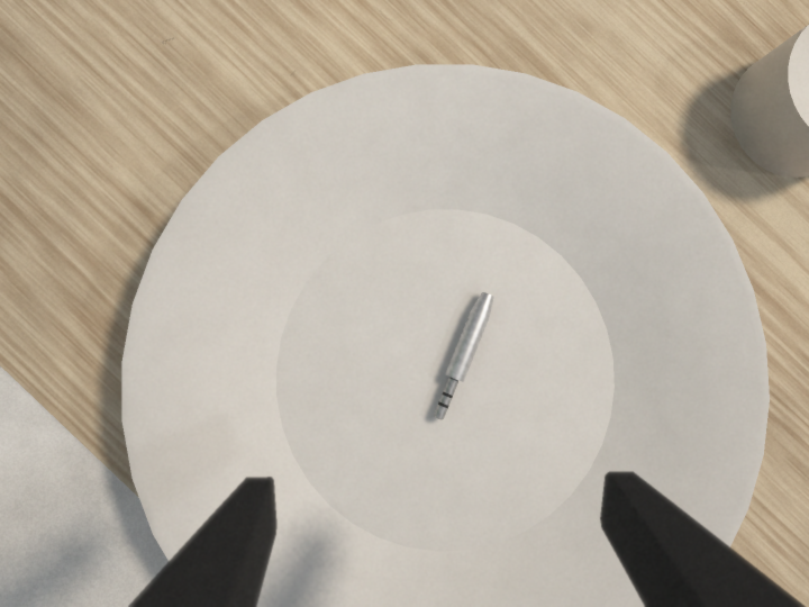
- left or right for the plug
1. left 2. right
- 2
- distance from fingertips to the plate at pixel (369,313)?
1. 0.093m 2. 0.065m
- 1
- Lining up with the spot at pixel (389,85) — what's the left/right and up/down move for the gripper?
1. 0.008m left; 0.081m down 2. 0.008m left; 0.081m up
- 2
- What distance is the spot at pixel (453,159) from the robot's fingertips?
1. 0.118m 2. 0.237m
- 1
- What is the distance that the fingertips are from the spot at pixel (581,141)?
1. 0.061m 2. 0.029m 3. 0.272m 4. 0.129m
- 4
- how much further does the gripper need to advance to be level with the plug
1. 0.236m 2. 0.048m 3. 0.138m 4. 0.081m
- 4
